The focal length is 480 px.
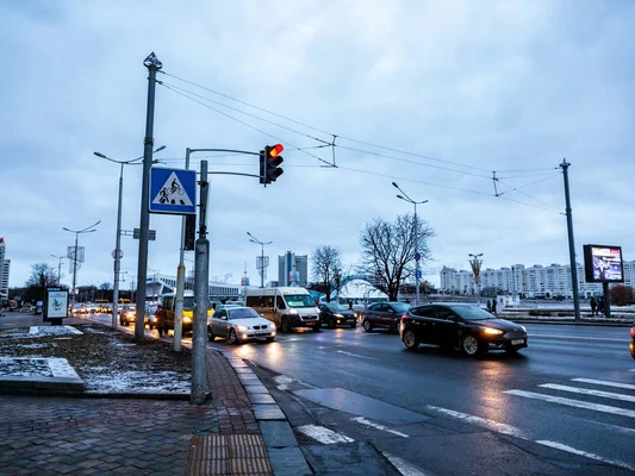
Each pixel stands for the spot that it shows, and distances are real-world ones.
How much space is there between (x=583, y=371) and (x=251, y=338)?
12.1 m

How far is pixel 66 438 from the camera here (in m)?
4.88

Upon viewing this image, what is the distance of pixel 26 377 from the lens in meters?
7.57

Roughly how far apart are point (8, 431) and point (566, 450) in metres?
5.80

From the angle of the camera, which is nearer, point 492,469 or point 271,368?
point 492,469

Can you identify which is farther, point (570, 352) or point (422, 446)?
point (570, 352)

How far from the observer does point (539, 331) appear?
867 inches

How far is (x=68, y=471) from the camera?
13.1ft

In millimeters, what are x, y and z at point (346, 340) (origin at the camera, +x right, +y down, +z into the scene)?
(1112, 4010, 18789)

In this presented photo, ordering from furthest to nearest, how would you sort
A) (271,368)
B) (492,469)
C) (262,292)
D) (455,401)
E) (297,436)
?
1. (262,292)
2. (271,368)
3. (455,401)
4. (297,436)
5. (492,469)

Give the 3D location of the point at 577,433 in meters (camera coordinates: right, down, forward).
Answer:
(3.00, 2.27, 5.57)

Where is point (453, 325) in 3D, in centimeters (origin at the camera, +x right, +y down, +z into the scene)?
(389, 251, 1381)

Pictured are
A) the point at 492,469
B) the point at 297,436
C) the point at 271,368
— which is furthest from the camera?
the point at 271,368

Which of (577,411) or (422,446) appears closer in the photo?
(422,446)

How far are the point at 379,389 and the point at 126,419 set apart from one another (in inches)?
174

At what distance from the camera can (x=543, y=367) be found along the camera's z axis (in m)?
10.6

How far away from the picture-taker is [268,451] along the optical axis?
482cm

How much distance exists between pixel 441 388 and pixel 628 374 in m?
3.99

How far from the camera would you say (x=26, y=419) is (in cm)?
565

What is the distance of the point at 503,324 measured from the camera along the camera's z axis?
42.8 feet

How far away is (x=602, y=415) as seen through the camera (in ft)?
20.7

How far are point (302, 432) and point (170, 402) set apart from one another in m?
2.16

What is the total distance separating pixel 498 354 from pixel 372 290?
45.4 meters
